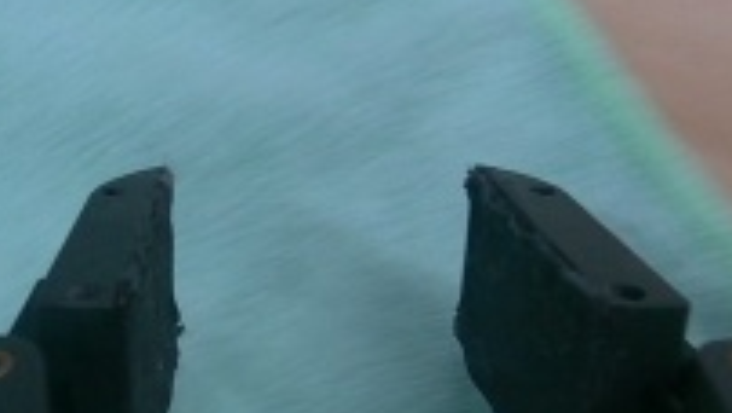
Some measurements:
In this picture, how far from the camera is the spot at pixel (277, 201)?
Answer:
12.2 cm.
Need depth of the spot at pixel (150, 117) from the camera.
Answer:
13.6 cm.
Between the spot at pixel (150, 117) and the spot at pixel (327, 316), how far is it?
Answer:
5.3 cm.
Does the spot at pixel (327, 316) lie beyond 5 cm of the camera? True or false?
Answer:
True.
